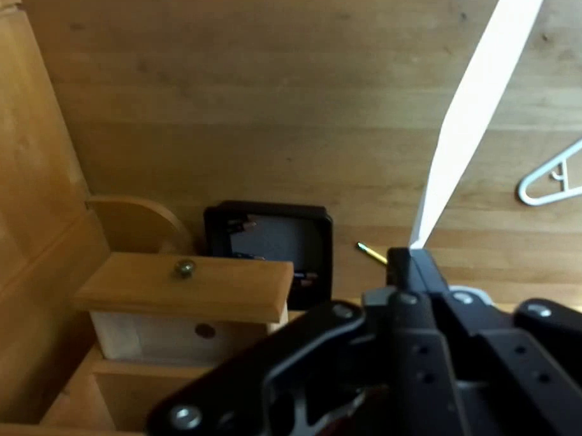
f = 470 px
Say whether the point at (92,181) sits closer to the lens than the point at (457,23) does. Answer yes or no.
No.
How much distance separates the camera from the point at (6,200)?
Approximately 54.2 cm.
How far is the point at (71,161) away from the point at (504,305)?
Approximately 65.5 cm.
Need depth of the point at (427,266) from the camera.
Approximately 15.0 cm.
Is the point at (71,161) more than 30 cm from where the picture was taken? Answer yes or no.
Yes.
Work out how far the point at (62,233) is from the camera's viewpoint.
Approximately 63.0 cm.
